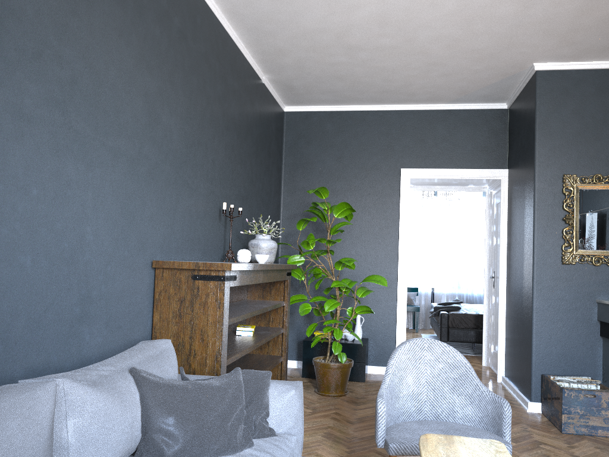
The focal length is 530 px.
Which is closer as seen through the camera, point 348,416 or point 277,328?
point 348,416

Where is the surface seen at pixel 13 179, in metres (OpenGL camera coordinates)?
(-1.02, 0.20, -1.85)

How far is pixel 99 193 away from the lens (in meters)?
2.38

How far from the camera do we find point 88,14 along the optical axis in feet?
7.42

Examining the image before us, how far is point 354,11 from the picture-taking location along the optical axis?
377 cm

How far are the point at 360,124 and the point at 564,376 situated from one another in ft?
10.9

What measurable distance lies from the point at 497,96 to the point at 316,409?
3664mm

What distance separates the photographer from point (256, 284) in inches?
184

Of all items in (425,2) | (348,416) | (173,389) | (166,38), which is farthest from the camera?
(348,416)

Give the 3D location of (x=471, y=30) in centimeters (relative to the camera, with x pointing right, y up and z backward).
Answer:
(127, 157, -401)

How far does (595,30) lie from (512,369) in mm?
3128

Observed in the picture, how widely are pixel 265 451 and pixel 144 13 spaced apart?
2.24 metres

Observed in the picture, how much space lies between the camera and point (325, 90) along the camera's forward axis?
218 inches

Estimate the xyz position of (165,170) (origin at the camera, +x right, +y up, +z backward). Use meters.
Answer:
(-0.81, 0.39, -3.06)

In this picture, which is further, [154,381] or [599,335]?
[599,335]

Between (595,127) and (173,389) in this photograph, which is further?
(595,127)

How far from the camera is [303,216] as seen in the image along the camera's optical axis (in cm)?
607

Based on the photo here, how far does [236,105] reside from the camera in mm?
4354

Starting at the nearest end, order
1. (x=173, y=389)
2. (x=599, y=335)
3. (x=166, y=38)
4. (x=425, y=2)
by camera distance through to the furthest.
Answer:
(x=173, y=389) → (x=166, y=38) → (x=425, y=2) → (x=599, y=335)

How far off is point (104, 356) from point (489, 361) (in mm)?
5232

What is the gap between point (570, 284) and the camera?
4.48m

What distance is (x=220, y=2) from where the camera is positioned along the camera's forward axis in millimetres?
3724

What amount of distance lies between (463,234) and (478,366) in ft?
13.5
